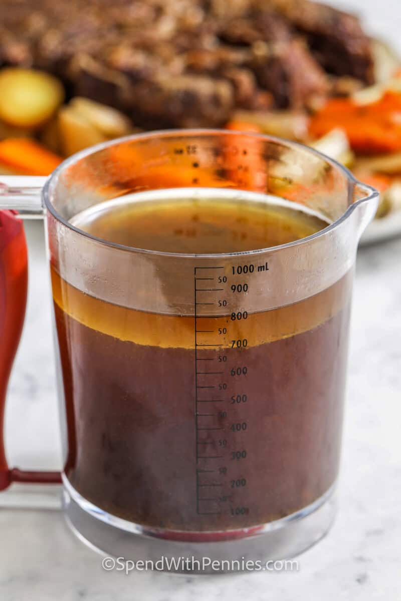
The distance from the camera to the cup base is 19.0 in.
Of the two, pixel (x=367, y=332) and pixel (x=263, y=389), the one nearest the camera is pixel (x=263, y=389).
Along the camera's viewing axis, pixel (x=217, y=511) is 18.6 in out.
From the viewpoint of this photo, pixel (x=181, y=426) is 18.1 in away.
Between pixel (x=367, y=332) and the cup base at (x=202, y=552), the distance is 8.1 in.
